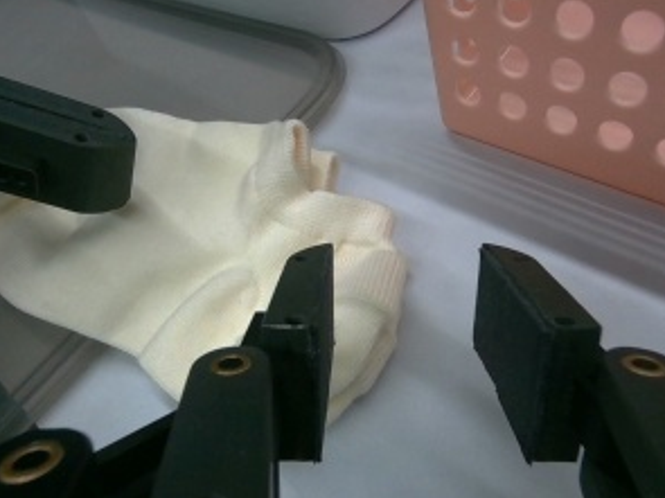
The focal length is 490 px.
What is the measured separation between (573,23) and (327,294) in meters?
0.086

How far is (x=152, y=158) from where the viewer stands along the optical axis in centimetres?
16.2

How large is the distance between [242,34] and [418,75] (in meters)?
0.100

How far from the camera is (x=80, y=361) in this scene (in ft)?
0.516

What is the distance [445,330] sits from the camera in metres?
0.133

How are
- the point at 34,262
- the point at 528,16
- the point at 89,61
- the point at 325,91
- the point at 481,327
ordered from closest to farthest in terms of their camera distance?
the point at 481,327
the point at 528,16
the point at 34,262
the point at 325,91
the point at 89,61

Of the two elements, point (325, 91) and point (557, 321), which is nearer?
point (557, 321)

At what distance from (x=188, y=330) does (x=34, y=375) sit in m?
0.070

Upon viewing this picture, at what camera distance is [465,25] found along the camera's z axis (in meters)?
0.130

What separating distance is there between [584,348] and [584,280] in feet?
0.234

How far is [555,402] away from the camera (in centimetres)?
7.1

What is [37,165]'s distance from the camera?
0.123 metres

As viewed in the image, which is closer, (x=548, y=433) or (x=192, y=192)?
(x=548, y=433)

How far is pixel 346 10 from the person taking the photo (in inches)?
8.11

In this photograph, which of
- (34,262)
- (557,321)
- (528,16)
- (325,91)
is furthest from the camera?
(325,91)

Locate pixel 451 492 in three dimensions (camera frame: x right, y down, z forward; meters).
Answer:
(0.028, 0.056, 0.110)

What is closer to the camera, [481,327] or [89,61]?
[481,327]

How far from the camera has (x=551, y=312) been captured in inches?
2.83

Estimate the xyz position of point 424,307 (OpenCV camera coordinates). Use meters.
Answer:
(0.027, 0.017, 0.139)

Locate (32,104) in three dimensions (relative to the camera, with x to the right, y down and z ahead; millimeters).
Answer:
(-73, -35, 125)

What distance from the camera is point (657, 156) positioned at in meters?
0.121

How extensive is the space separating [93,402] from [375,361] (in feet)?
0.287

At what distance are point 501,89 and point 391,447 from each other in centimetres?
10.4
